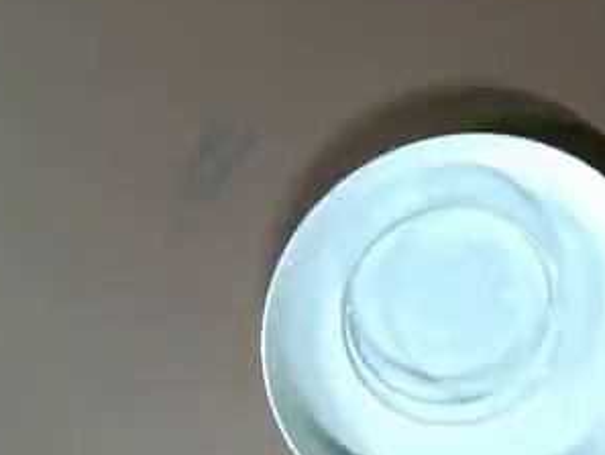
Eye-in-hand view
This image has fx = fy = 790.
### i need the depth for the point at (553, 247)
(Unit: meters)
0.341

### From where this photo was taken, how far away is the point at (308, 205) (meters)?
0.347

### If you stretched a string from the point at (161, 341) straight to the point at (308, 205), how long would it be (meters)?
0.088

